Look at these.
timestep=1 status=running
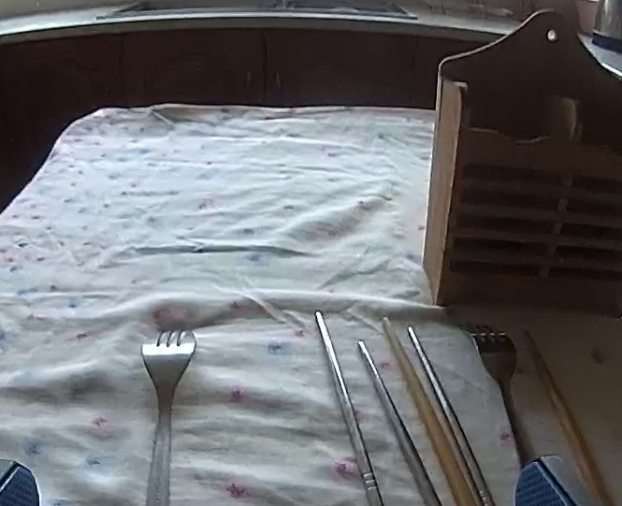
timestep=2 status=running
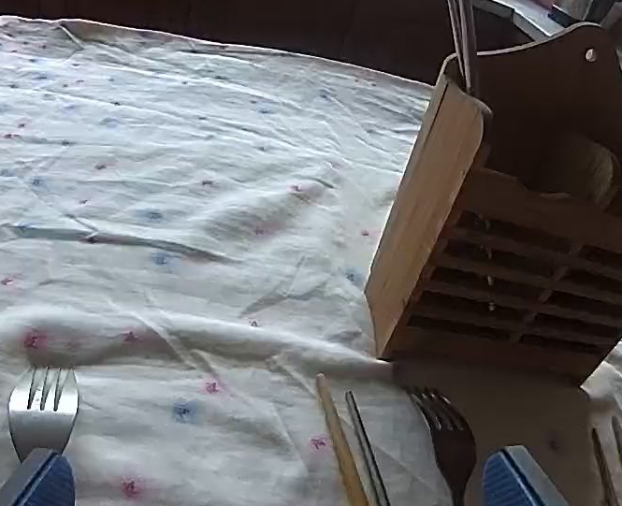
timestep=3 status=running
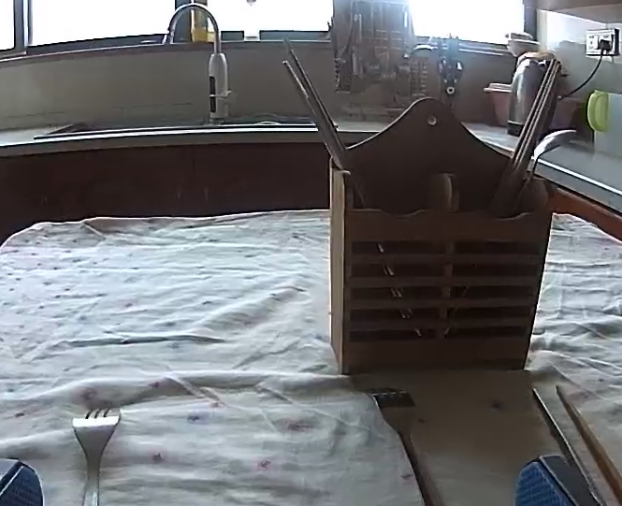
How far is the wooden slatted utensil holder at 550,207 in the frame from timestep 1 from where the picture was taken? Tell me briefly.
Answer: About 32.2 cm.
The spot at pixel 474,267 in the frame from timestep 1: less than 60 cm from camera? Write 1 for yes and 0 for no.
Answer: 1
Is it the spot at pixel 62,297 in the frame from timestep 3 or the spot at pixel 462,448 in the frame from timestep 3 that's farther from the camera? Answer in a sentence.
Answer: The spot at pixel 62,297 in the frame from timestep 3 is the farther one.
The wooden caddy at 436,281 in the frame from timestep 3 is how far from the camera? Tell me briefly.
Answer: Roughly 37.3 cm.
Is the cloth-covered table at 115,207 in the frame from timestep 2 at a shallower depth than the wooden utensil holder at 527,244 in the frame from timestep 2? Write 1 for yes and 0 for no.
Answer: 0
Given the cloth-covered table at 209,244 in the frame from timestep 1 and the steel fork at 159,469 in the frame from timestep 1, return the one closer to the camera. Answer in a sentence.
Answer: It's the steel fork.
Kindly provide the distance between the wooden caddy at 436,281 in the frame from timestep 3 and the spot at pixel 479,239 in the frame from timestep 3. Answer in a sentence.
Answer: It comes to 4.0 cm.
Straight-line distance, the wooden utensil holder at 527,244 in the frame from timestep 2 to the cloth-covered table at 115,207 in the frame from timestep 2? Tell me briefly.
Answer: 22.7 cm or so.
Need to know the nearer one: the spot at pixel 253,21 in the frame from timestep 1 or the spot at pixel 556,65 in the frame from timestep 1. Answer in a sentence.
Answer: Pretty sure it's the spot at pixel 556,65 in the frame from timestep 1.
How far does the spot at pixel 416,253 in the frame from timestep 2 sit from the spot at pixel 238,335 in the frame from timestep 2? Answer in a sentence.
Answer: That's roughly 9.3 cm.
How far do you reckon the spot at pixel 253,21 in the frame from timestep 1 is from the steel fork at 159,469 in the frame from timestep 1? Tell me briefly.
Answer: 121.1 cm
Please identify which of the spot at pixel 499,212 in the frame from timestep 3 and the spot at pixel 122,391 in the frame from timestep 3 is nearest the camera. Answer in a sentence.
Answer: The spot at pixel 122,391 in the frame from timestep 3 is closest.
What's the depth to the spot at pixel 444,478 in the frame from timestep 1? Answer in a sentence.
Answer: I'd say 24.0 cm.
